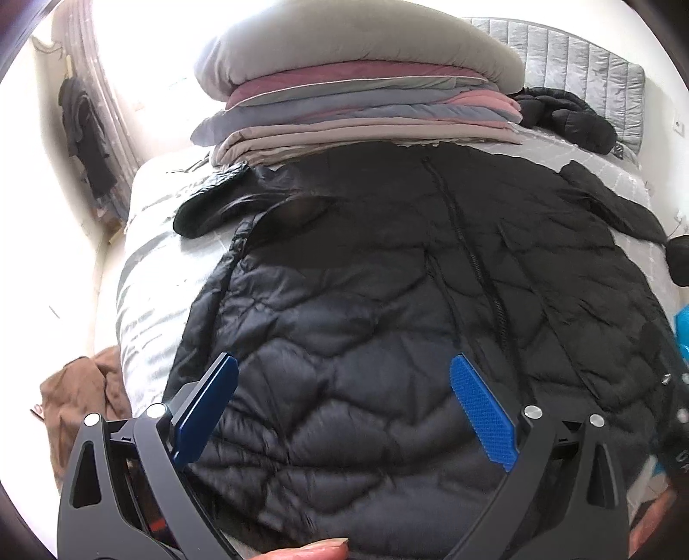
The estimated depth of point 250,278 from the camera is twenty-six centimetres.
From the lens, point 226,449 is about thirteen centimetres away.
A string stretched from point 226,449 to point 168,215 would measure fifty-two centimetres.
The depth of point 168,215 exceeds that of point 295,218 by eighteen centimetres.
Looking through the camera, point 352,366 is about sixteen centimetres away.
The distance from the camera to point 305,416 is fifteen centimetres.
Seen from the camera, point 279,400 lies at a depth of sixteen centimetres.
